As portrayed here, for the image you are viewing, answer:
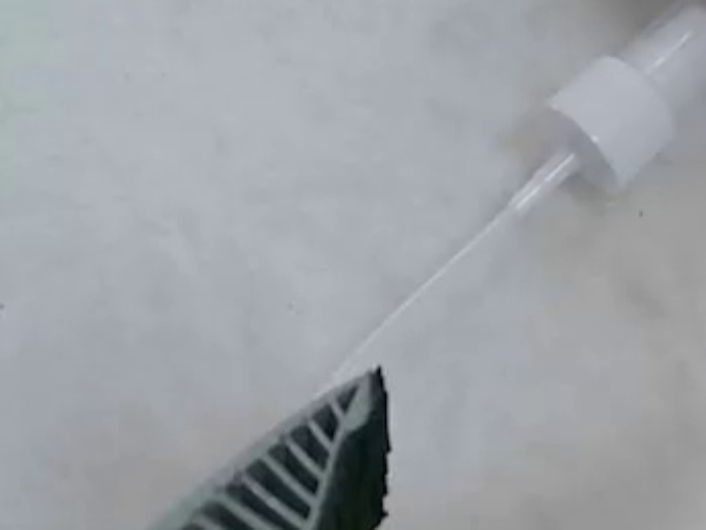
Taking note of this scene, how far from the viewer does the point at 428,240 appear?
196 mm

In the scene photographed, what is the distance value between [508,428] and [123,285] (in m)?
0.10

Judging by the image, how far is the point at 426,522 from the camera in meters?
0.17

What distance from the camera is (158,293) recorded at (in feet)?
0.72

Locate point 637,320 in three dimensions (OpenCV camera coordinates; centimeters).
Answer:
(5.6, 1.1, 17.7)

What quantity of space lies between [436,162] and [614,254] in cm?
4.6

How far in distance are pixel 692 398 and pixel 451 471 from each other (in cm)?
4.7

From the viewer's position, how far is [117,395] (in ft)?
0.70

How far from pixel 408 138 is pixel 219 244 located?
50 mm

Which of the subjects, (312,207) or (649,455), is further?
(312,207)

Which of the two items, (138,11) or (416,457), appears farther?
(138,11)

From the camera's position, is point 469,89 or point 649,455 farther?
point 469,89

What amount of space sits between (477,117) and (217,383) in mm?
81

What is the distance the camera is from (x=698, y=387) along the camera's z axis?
168 millimetres

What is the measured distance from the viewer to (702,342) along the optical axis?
171mm

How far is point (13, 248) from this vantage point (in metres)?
0.24

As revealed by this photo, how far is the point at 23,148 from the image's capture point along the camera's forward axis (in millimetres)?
248

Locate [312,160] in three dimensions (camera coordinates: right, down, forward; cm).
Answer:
(-0.9, -2.4, 21.4)

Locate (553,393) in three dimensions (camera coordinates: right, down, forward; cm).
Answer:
(3.8, 2.5, 17.3)

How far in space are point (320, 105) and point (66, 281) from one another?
0.238 ft

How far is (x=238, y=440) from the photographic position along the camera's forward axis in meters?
0.20
